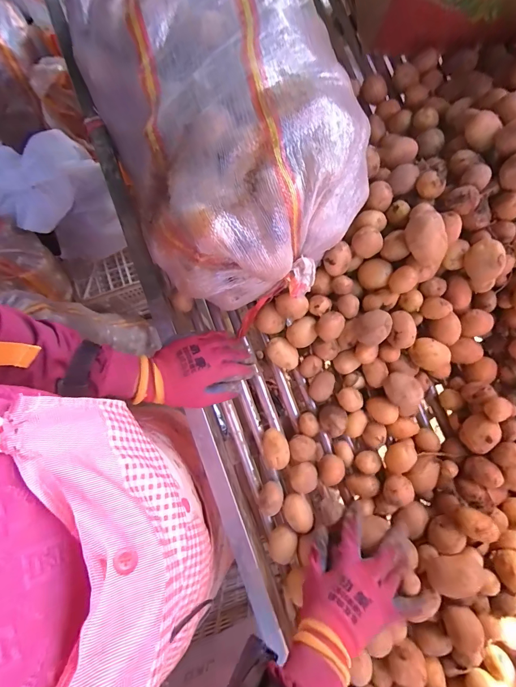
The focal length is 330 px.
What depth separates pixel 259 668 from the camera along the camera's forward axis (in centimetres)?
34.1

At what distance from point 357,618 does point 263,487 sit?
0.182 meters

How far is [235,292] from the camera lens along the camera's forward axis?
1.362 ft

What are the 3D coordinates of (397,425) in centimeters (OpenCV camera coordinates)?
(20.6, 12.1, 48.9)

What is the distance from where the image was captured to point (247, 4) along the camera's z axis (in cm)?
38.9

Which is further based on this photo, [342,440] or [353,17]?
[353,17]

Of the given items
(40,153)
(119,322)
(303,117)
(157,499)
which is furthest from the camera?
(119,322)

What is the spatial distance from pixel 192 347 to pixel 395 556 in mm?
362

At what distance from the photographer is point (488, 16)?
0.507m

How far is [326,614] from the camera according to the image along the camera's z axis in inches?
14.38

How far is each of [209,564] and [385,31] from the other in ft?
2.856

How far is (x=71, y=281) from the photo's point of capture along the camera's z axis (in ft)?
3.370

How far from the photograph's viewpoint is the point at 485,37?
21.30 inches

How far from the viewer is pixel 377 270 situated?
46.6 centimetres

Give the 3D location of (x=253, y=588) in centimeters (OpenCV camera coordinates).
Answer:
(-0.6, 32.2, 43.3)

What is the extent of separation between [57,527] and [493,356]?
0.565 meters

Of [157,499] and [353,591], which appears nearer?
[157,499]

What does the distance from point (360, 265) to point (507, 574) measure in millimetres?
451

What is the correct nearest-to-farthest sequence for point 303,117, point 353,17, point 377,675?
point 303,117, point 377,675, point 353,17

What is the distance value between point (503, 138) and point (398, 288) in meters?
0.232

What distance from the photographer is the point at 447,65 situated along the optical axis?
594 millimetres

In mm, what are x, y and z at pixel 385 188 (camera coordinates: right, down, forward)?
(177, -214, 458)

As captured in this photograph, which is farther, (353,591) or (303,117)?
(353,591)
